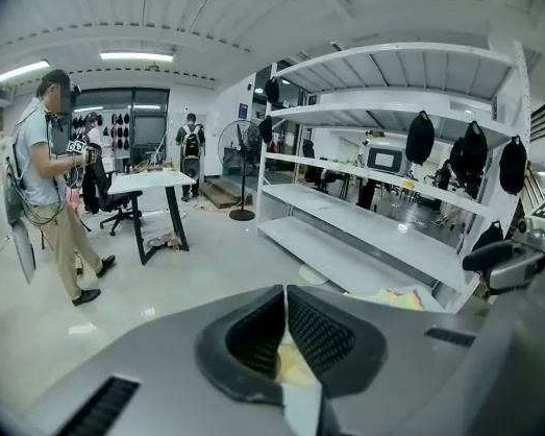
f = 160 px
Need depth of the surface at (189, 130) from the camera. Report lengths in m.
2.551 metres

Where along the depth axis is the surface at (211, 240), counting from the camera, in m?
1.805 metres

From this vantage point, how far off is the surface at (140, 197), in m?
2.659 metres

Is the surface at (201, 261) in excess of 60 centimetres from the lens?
Yes

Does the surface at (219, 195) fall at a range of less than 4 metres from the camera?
Yes

